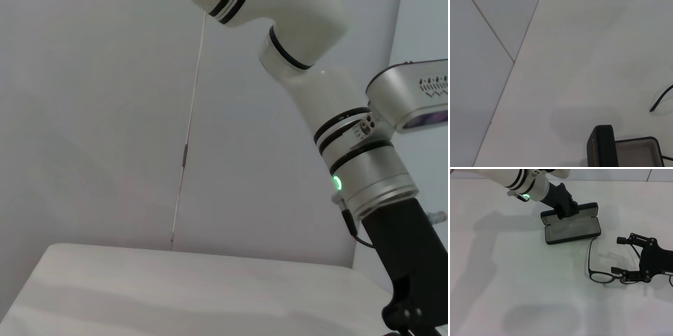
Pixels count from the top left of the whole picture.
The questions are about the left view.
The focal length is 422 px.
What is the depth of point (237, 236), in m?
0.80
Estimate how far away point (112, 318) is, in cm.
51.3
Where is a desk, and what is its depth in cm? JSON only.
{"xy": [176, 294], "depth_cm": 60.0}
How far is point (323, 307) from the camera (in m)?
0.64
